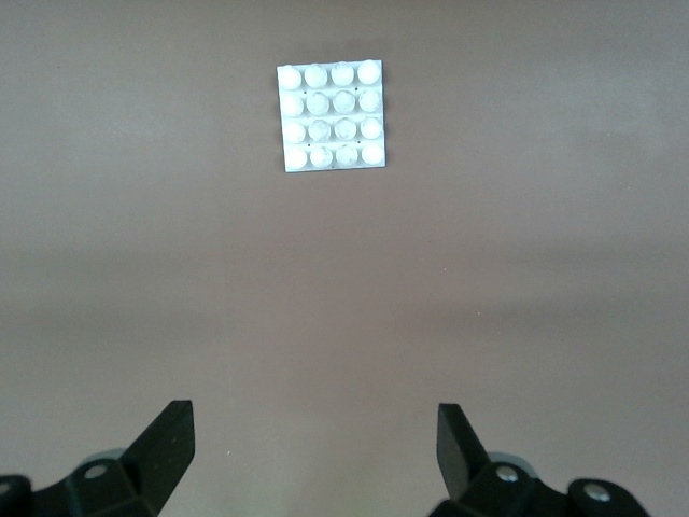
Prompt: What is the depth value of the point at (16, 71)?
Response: Seen from the camera, the point at (16, 71) lies at a depth of 52.2 cm.

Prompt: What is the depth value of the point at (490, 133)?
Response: Seen from the camera, the point at (490, 133) lies at a depth of 52.9 cm.

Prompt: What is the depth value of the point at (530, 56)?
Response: Seen from the camera, the point at (530, 56) lies at a depth of 50.8 cm.

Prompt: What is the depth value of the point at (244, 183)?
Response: Seen from the camera, the point at (244, 183) lies at a depth of 54.8 cm.

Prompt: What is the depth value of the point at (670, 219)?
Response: Seen from the camera, the point at (670, 219) lies at a depth of 54.9 cm.

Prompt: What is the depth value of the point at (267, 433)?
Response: Seen from the camera, the point at (267, 433) lies at a depth of 63.1 cm.

